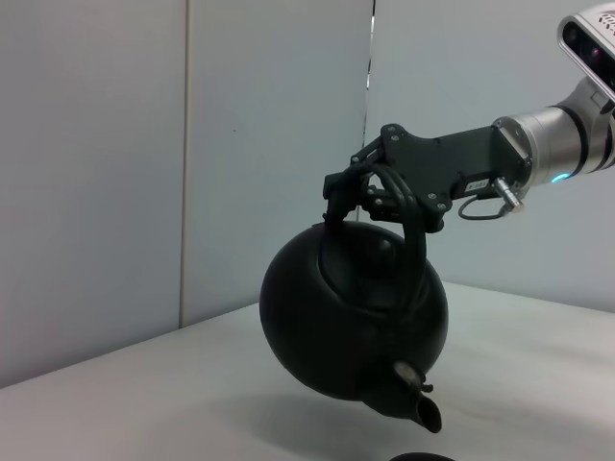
[request] Guess how far the point at [246, 390] is from the lens.
[reply] I'd say 47.5 cm.
[request] Guess how far the teapot at [351, 322] is from the lens.
[reply] I'd say 33.9 cm.
[request] Guess how far the grey panelled wall at [116, 163] is from the lens.
[reply] I'd say 52.3 cm.
[request] Guess how far the point at [177, 276] is from the lens.
[reply] I'd say 60.7 cm.
